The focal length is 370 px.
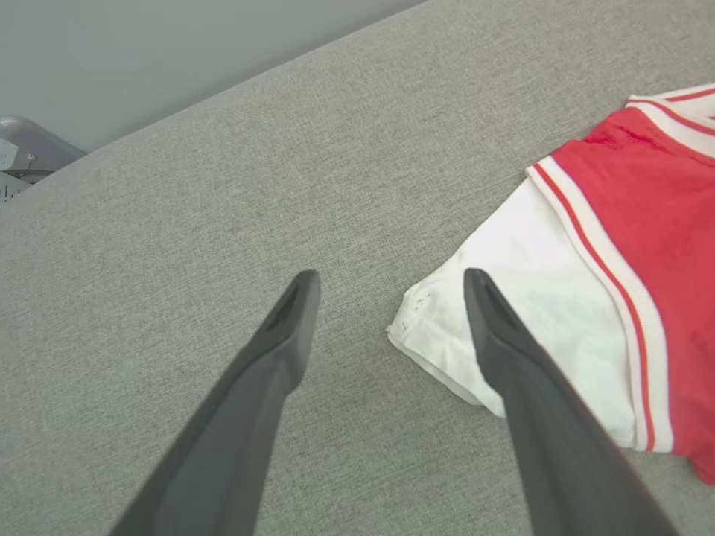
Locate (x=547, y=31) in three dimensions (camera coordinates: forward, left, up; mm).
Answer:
(230, -128, 160)

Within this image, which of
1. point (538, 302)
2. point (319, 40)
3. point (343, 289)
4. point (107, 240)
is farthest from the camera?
point (319, 40)

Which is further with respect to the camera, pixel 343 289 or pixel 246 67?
pixel 246 67

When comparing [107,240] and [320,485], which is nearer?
[320,485]

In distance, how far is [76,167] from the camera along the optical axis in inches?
10.89

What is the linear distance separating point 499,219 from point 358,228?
0.080 meters

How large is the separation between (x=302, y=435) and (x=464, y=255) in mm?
129

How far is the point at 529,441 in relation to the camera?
63 millimetres

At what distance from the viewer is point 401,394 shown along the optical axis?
0.190 metres

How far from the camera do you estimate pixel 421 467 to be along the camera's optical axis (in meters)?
0.183

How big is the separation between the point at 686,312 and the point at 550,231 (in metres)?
0.073

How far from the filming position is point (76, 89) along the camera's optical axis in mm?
429

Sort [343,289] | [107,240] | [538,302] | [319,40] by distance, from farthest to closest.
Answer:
[319,40], [107,240], [343,289], [538,302]

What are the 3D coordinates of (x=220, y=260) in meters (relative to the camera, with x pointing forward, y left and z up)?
(0.221, 0.081, 0.005)

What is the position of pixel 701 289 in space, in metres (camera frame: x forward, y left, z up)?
(0.165, -0.169, -0.011)

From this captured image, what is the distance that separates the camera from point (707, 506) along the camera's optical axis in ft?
0.536

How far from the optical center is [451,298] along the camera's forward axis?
0.184 meters

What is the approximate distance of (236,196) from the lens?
0.758 ft

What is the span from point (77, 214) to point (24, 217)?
5.3cm

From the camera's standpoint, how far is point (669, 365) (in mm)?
160

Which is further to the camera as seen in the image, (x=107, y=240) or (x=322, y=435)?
(x=107, y=240)

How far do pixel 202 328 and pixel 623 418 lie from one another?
0.221 metres

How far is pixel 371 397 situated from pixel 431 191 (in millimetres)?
120
